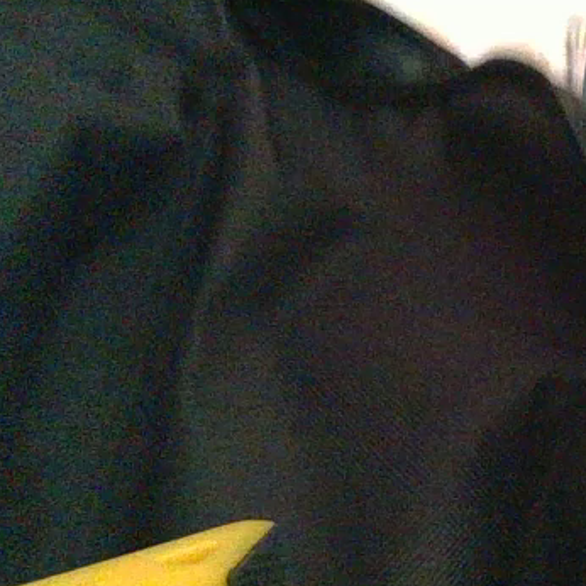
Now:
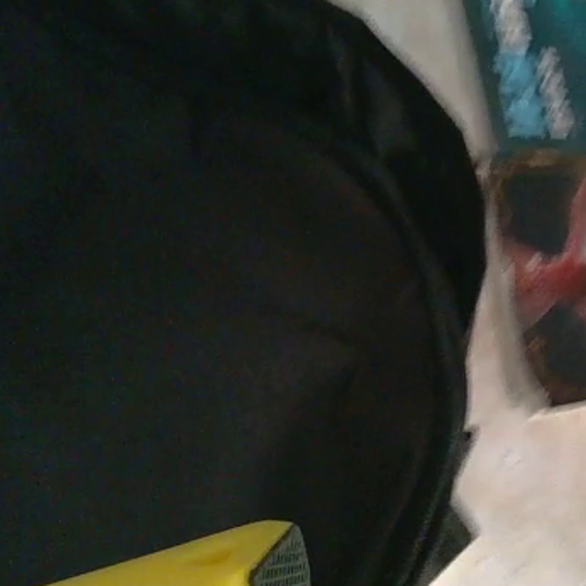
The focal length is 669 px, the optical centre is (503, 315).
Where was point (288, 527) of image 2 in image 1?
on the gripper
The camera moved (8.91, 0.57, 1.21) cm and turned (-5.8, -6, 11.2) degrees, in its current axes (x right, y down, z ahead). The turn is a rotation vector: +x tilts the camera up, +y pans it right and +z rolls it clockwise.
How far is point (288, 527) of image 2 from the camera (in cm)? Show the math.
In image 1: it moves with the camera, so can't triangulate
Depth by eye ≈ 8.8 cm
